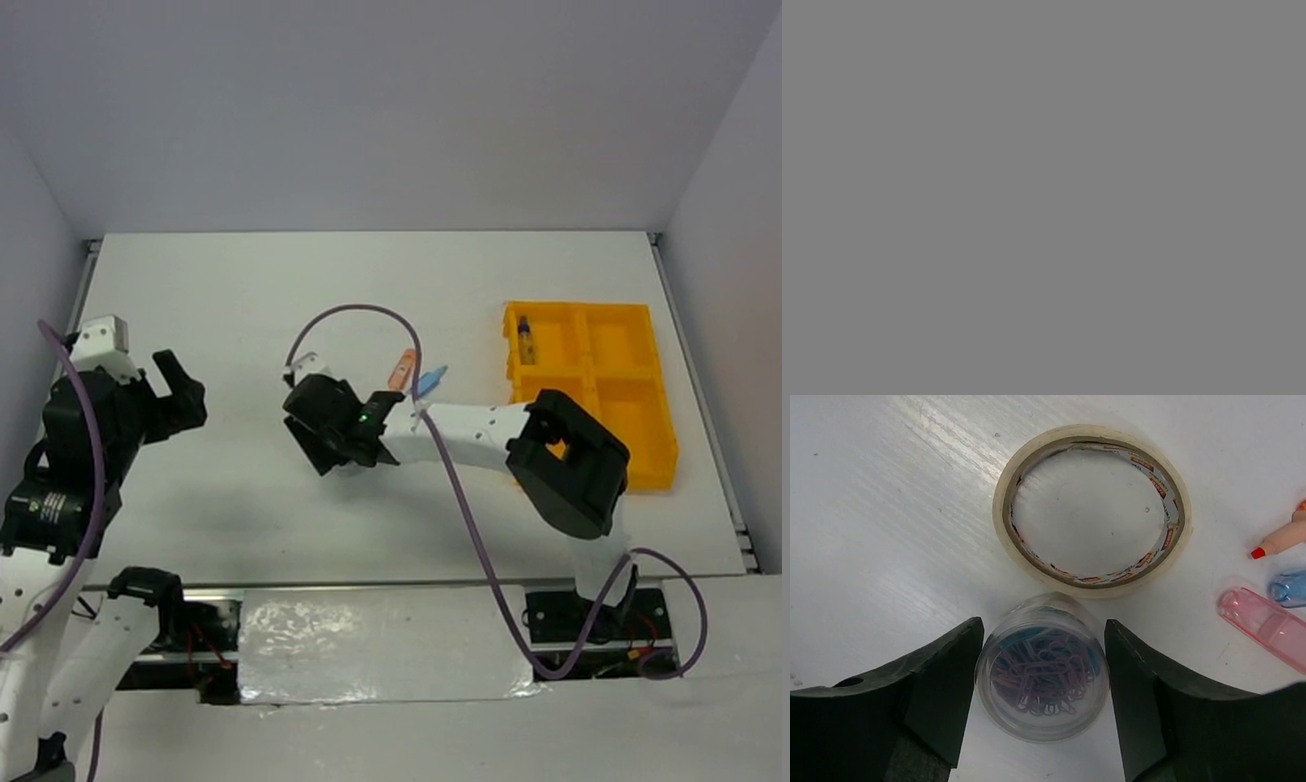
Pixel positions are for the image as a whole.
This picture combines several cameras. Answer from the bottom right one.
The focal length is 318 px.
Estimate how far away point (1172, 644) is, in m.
0.191
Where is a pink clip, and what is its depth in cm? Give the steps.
Location: (1265, 627)
Endpoints: (1257, 642), (1281, 606)
Size in the image = √((1281 - 1257)² + (642 - 606)²) = 43 px
Physical size ≈ 2.5 cm
Distance from the camera = focal length · physical size / size in the image = 318 · 2.5 / 43 = 18.5 cm
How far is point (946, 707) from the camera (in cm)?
10.3
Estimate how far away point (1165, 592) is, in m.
0.184
